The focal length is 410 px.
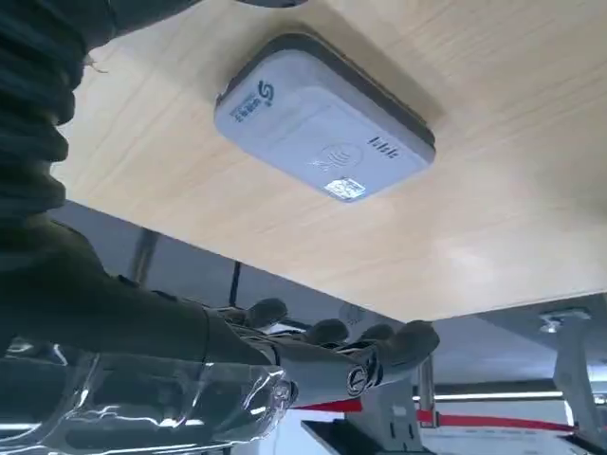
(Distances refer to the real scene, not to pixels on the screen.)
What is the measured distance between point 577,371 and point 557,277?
3.241 metres

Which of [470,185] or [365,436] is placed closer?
[470,185]

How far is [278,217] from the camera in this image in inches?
15.86

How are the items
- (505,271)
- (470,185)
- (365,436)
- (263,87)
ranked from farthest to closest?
1. (365,436)
2. (505,271)
3. (470,185)
4. (263,87)

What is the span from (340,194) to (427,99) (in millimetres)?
91

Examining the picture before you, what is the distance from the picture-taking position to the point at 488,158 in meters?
0.295

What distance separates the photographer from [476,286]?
54.8cm

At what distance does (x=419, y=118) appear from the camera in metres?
0.261

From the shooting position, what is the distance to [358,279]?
21.71 inches

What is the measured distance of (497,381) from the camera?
655.7 cm

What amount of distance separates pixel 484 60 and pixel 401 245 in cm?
25.2

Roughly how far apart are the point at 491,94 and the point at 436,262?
0.905 feet

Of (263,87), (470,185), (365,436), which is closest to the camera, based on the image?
(263,87)

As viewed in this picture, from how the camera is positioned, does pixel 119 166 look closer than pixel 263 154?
No

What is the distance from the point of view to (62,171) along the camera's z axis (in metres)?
0.353

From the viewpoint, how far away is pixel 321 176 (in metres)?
0.280

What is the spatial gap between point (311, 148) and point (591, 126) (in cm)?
18.5

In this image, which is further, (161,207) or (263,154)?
(161,207)

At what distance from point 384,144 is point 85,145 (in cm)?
22.3

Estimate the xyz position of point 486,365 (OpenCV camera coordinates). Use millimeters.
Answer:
(2511, 1899, 5400)

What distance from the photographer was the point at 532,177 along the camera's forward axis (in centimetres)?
31.1

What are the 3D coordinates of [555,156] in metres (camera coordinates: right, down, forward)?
(0.185, -0.052, 0.285)

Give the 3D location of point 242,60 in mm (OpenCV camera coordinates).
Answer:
(-34, -94, 234)
